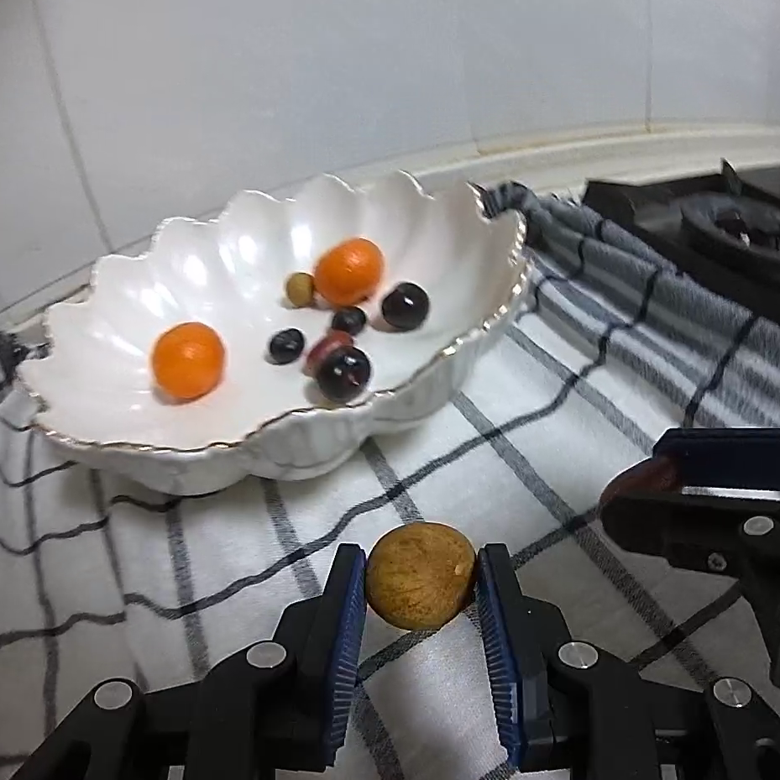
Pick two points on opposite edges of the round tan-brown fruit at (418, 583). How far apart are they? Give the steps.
Physical size ≈ 2.6 cm
Edge pixels: (411, 631), (428, 522)
Size in the image = √((428 − 411)² + (631 − 522)²) = 110 px
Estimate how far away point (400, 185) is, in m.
0.337
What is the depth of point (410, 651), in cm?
16.9
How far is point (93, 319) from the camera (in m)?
0.275
